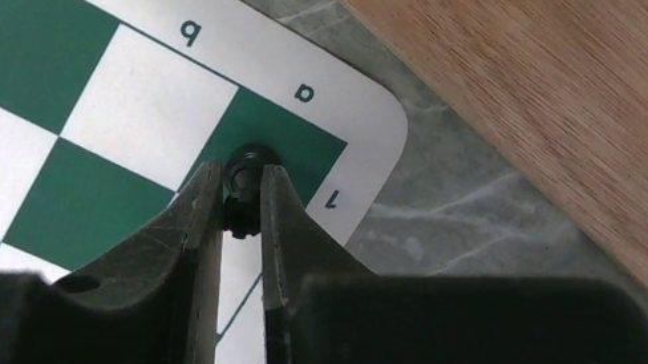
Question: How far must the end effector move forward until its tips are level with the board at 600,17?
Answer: 1.6 inches

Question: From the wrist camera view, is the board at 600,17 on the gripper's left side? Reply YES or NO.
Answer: NO

